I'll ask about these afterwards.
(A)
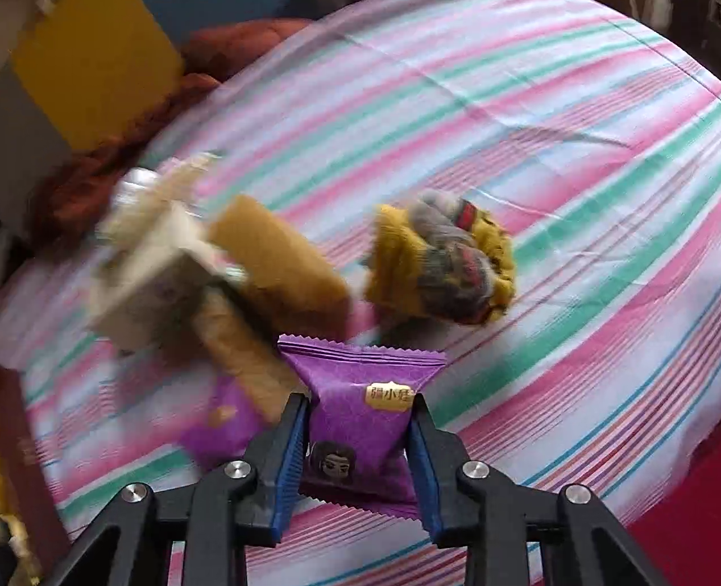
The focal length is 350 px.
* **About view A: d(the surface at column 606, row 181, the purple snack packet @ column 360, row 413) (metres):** 0.217
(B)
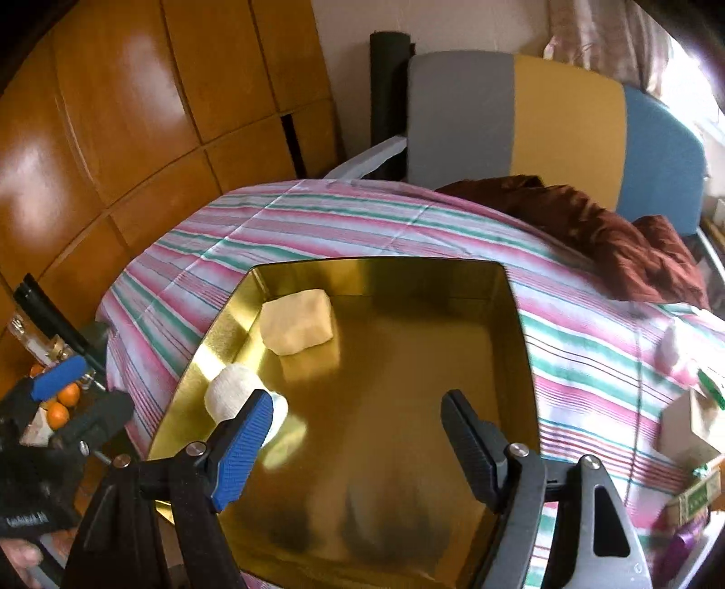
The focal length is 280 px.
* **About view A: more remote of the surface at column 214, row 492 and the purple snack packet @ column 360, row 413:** purple snack packet @ column 360, row 413
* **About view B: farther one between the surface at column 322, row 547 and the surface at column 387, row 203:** surface at column 387, row 203
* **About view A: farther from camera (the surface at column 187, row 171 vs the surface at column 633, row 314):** surface at column 187, row 171
